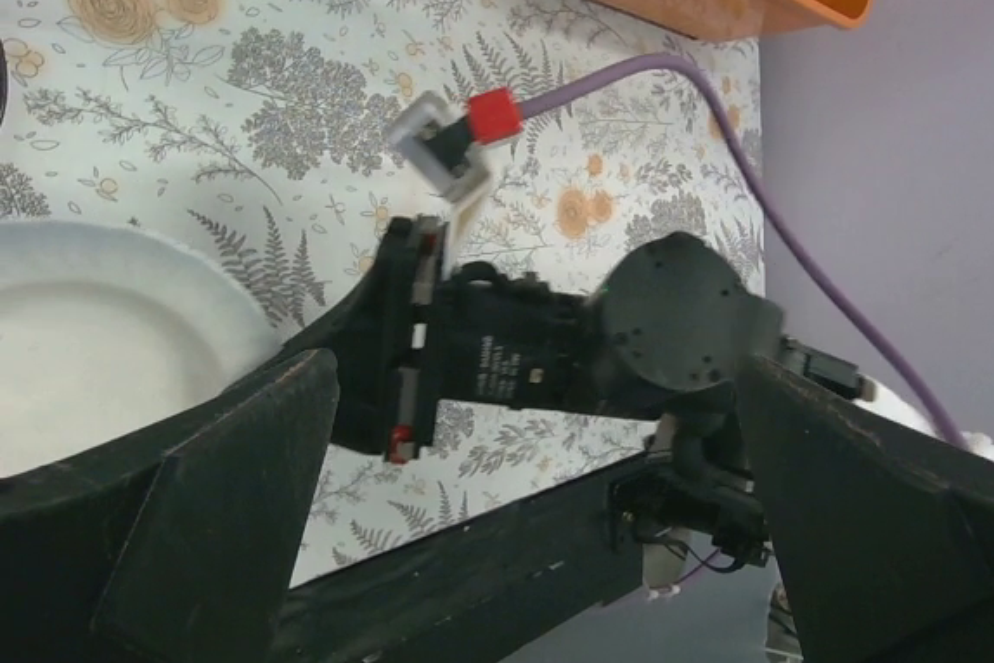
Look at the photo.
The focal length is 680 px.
remaining TCP advance to the white plate at x=125, y=329 = 9.4 cm
gripper lateral delta to the white plate at x=125, y=329 = 18.5 cm to the left
